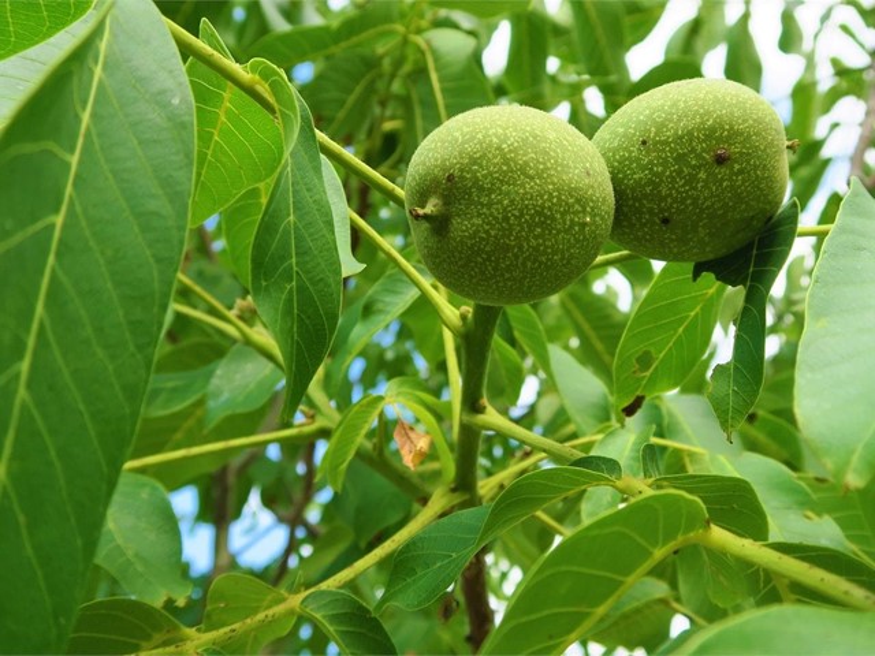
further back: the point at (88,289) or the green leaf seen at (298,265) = the green leaf seen at (298,265)
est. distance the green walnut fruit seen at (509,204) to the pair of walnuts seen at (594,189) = 2.0 cm
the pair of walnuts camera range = 33.1 cm
